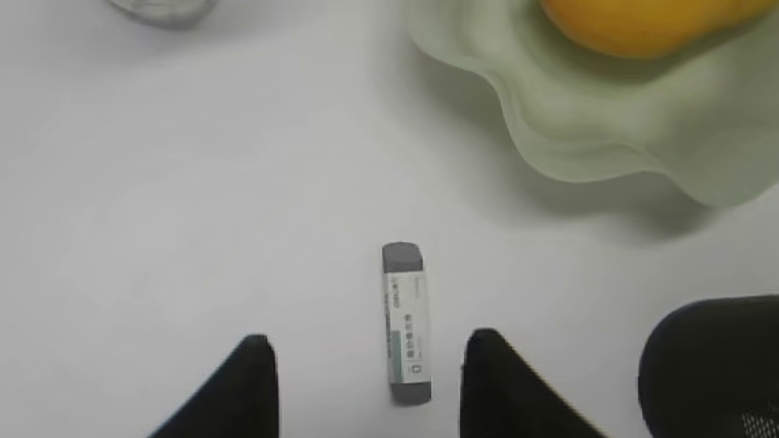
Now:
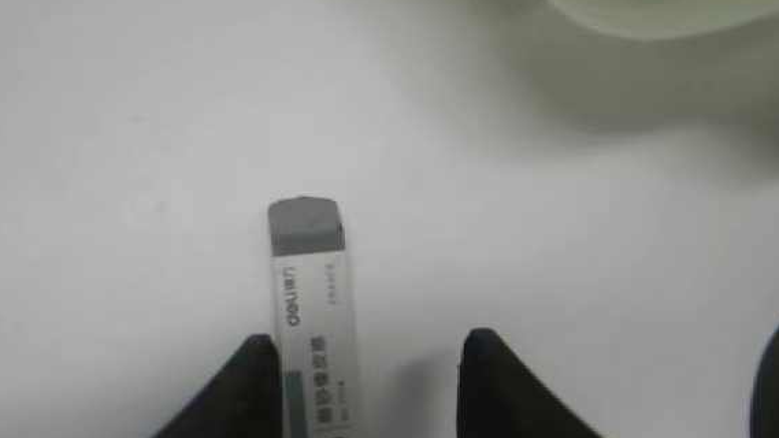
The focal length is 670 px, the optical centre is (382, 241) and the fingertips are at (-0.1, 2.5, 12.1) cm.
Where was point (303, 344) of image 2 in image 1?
[401, 317]
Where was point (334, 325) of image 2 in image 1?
[417, 308]
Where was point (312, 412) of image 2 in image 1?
[404, 352]
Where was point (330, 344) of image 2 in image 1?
[414, 318]
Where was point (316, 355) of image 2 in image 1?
[407, 323]
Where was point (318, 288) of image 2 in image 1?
[410, 289]
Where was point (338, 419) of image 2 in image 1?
[417, 356]
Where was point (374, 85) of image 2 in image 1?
[440, 186]
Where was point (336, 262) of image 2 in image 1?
[419, 277]
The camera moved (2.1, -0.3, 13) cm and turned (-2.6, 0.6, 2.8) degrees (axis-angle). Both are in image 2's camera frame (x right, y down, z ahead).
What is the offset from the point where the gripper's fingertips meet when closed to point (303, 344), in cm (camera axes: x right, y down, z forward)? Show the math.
Match in image 1: (401, 317)
Lens distortion: small
With the camera's turn undone = (401, 317) rotated by (2.6, -0.6, -2.8) degrees = (397, 285)
Parallax in x = 397 - 303 = 94 px
Pixels from centre = 397 - 382 = 15 px
Depth = (focal length * move right - pixels from centre * move ahead) / parallax = (670 * 2.1 - 15 * 13) / 94 = (1407 - 195) / 94 = 1212 / 94 = 12.9 cm
Right of the camera = (x - centre x) * depth / focal length = (303 - 382) * 12.9 / 670 = -1.5 cm
Down from the camera = (y - centre y) * depth / focal length = (344 - 241) * 12.9 / 670 = 2.0 cm
Offset = (right, down, depth) - fingertips = (-1.5, 2.0, 12.9) - (-0.1, 2.5, 12.1) = (-1.4, -0.5, 0.8) cm
If I closed now, would that point be between the fingertips? maybe
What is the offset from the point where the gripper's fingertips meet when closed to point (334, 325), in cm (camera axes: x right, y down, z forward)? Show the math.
Match in image 1: (417, 308)
Lens distortion: small
With the camera's turn undone = (417, 308) rotated by (2.6, -0.6, -2.8) degrees = (412, 276)
Parallax in x = 412 - 334 = 78 px
Pixels from centre = 412 - 382 = 30 px
Depth = (focal length * move right - pixels from centre * move ahead) / parallax = (670 * 2.1 - 30 * 13) / 78 = (1407 - 390) / 78 = 1017 / 78 = 13.0 cm
Right of the camera = (x - centre x) * depth / focal length = (334 - 382) * 13.0 / 670 = -0.9 cm
Down from the camera = (y - centre y) * depth / focal length = (325 - 241) * 13.0 / 670 = 1.6 cm
Offset = (right, down, depth) - fingertips = (-0.9, 1.6, 13.0) - (-0.1, 2.5, 12.1) = (-0.8, -0.9, 0.9) cm
If I closed now, would that point be between the fingertips? maybe
